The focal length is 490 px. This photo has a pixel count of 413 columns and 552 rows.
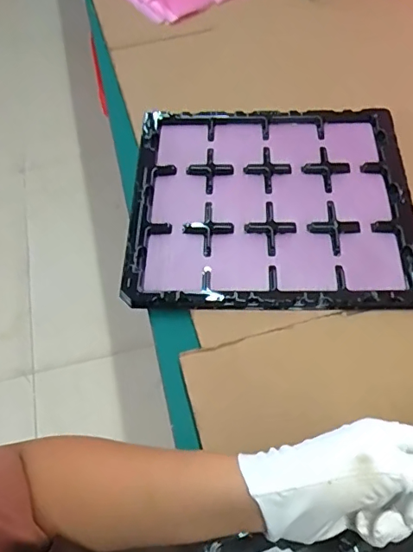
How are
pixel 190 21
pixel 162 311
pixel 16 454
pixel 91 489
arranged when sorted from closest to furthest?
pixel 91 489, pixel 16 454, pixel 162 311, pixel 190 21

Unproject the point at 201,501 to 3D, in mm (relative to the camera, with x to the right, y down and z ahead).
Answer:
(-3, 154, 330)

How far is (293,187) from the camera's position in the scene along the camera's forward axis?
69.3 cm

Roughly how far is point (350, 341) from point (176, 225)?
269mm

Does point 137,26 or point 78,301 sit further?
point 78,301

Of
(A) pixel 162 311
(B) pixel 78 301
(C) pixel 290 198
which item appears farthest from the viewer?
(B) pixel 78 301

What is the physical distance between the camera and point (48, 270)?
1526 millimetres

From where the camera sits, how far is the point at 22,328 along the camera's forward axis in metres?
1.651

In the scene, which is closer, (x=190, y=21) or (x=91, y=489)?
(x=91, y=489)

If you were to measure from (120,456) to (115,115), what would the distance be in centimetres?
62.8

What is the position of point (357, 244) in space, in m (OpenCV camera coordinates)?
(0.196, -0.041, 0.637)

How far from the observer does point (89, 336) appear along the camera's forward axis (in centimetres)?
163.5

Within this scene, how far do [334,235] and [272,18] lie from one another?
556 millimetres

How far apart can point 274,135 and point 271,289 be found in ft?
0.903

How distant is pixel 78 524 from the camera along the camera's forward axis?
35.6 centimetres

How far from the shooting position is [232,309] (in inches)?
23.40

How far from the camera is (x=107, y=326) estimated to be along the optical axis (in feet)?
5.365

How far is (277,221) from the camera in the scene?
658 mm

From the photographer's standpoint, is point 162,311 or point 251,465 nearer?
point 251,465

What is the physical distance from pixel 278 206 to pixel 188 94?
0.439 meters

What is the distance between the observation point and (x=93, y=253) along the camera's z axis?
5.059ft

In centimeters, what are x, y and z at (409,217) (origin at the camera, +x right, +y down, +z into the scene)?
(26.6, -7.6, 64.5)

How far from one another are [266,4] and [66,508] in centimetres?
94.4
